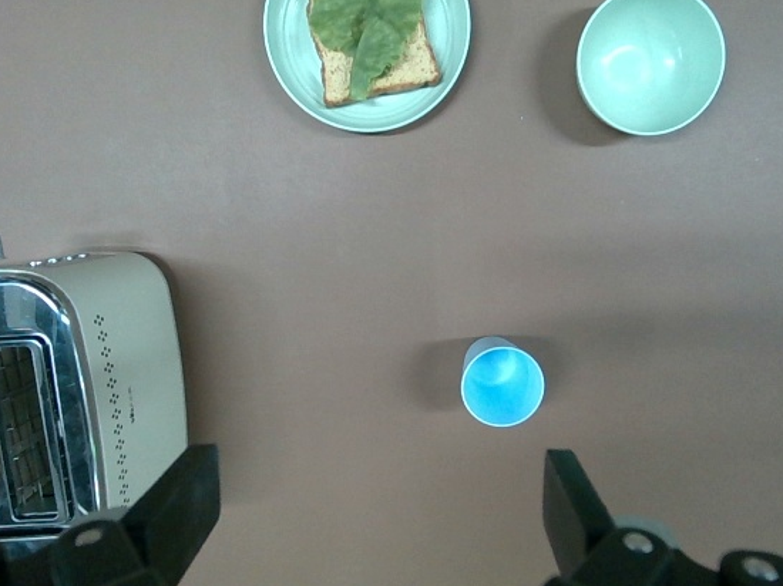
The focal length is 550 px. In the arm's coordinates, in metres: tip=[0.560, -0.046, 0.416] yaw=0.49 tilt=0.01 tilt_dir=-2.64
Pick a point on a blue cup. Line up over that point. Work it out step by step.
Blue cup: pixel (503, 384)
Going straight down, the gripper lands at: (412, 294)
Error right in the image ≈ 0.094 m
Error up in the image ≈ -0.099 m
Image right, in the arm's axes = (cos(yaw), sin(yaw)) = (cos(0.49), sin(0.49)) = (0.882, 0.471)
Image up, in the arm's axes = (-sin(yaw), cos(yaw)) = (-0.471, 0.882)
Move = error right × image right + error up × image up = 0.094 × (0.882, 0.471) + (-0.099) × (-0.471, 0.882) = (0.130, -0.043) m
Target = tip + move = (0.560, -0.046) + (0.130, -0.043) = (0.690, -0.089) m
Distance to move = √(0.130² + (-0.043)²) = 0.137 m
Lined up before the move (within 0.02 m)? 0.137 ≥ 0.02, so no
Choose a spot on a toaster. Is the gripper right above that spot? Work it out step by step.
Toaster: pixel (69, 356)
Going straight down, the gripper lands at: (412, 294)
Error right in the image ≈ -0.255 m
Error up in the image ≈ -0.018 m
Image right, in the arm's axes = (cos(yaw), sin(yaw)) = (cos(0.49), sin(0.49)) = (0.882, 0.471)
Image up, in the arm's axes = (-sin(yaw), cos(yaw)) = (-0.471, 0.882)
Move = error right × image right + error up × image up = -0.255 × (0.882, 0.471) + (-0.018) × (-0.471, 0.882) = (-0.216, -0.136) m
Target = tip + move = (0.560, -0.046) + (-0.216, -0.136) = (0.344, -0.182) m
Distance to move = √((-0.216)² + (-0.136)²) = 0.255 m
Lined up (within 0.02 m)? 0.255 ≥ 0.02, so no
